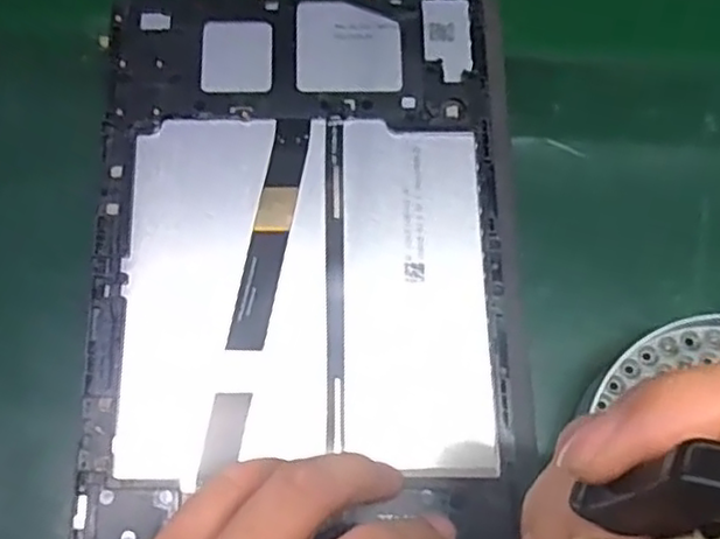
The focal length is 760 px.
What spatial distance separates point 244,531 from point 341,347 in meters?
0.084

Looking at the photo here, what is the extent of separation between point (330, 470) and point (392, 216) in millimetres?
109

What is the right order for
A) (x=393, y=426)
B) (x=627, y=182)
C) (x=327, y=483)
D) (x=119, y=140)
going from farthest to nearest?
1. (x=627, y=182)
2. (x=119, y=140)
3. (x=393, y=426)
4. (x=327, y=483)

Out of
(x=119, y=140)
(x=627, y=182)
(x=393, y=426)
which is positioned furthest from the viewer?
(x=627, y=182)

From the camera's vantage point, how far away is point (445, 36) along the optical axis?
316 millimetres

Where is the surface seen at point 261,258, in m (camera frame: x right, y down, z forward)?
(-0.037, -0.004, 0.280)

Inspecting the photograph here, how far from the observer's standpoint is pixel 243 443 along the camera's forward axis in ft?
0.847

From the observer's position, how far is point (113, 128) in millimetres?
294

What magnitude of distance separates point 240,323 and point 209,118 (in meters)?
0.085

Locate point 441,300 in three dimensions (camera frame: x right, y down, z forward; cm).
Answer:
(3.0, 1.2, 28.3)

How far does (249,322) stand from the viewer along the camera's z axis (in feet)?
0.893

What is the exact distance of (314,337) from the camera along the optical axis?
0.273m

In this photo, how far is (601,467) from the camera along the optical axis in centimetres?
13.8

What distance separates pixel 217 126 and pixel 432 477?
15.6 centimetres

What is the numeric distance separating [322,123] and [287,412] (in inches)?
4.47

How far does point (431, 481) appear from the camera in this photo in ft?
0.847

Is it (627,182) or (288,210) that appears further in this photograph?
(627,182)

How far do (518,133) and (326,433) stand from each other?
15.3 centimetres

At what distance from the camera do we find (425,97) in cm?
30.8

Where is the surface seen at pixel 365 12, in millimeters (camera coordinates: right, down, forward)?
(2, -105, 319)

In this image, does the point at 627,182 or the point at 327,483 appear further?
the point at 627,182

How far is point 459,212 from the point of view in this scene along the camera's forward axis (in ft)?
0.966

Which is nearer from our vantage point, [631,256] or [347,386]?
[347,386]
